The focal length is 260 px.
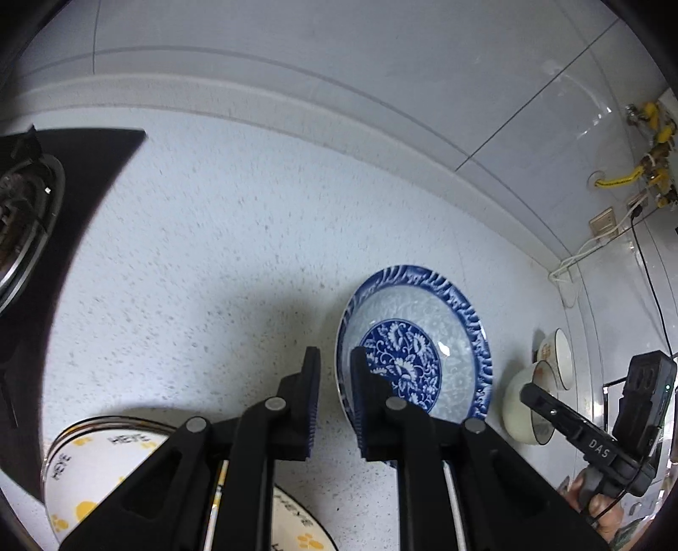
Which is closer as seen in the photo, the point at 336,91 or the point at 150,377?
the point at 150,377

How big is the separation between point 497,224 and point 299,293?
37.1 centimetres

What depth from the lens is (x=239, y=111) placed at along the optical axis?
21.7 cm

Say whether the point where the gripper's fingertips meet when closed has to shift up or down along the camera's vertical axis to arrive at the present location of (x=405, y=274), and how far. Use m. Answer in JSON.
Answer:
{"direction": "up", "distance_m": 0.042}

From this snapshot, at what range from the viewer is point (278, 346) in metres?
0.17

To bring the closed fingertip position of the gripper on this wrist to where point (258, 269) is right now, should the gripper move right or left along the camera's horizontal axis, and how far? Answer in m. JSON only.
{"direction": "left", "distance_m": 0.054}

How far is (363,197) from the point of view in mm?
257

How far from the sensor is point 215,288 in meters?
0.16

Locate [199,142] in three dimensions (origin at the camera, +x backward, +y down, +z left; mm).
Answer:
(-194, -134, 128)

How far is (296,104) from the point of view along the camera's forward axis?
222 mm

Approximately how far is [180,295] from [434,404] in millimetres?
209

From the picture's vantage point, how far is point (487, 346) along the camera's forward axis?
20.4 cm

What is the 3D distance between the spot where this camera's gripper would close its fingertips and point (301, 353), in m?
0.05

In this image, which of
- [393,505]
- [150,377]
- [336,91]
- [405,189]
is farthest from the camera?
[405,189]

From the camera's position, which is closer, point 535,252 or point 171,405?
point 171,405

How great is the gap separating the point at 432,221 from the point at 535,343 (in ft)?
0.89

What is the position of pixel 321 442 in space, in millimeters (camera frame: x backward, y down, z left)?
(-150, 104, 9)

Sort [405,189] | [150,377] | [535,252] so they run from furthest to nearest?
[535,252] > [405,189] > [150,377]

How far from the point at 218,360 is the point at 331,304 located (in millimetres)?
90

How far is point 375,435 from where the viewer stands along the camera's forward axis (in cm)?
7.0

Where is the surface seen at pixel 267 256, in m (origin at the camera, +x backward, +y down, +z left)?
(-0.185, -0.021, 0.050)

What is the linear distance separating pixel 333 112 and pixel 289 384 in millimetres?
265

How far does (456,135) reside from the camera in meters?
0.26

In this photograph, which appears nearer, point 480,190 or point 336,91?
point 336,91

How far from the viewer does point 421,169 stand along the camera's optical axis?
0.30 metres

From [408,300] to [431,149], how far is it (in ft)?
0.67

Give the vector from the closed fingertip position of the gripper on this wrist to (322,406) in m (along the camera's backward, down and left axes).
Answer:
(-0.030, 0.046, 0.009)
